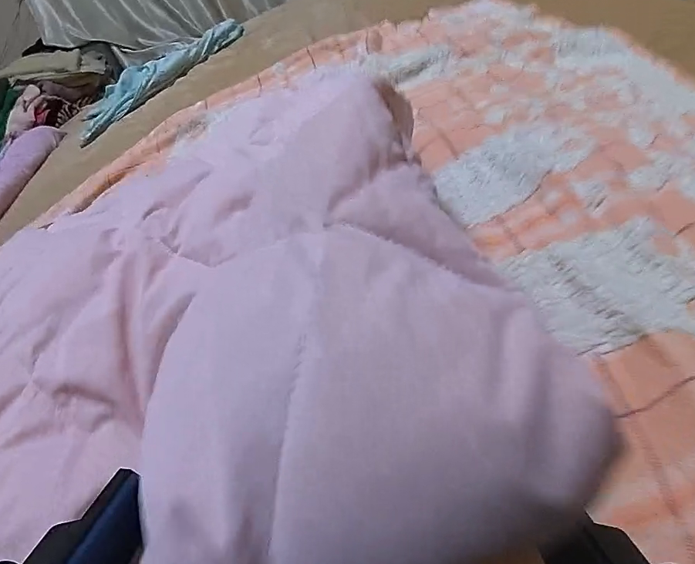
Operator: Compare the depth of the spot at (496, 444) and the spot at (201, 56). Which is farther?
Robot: The spot at (201, 56).
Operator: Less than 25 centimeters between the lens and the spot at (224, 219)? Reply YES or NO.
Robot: YES.
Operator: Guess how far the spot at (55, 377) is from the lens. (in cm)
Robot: 14 centimeters.
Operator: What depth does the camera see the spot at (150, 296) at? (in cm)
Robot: 15 centimeters.
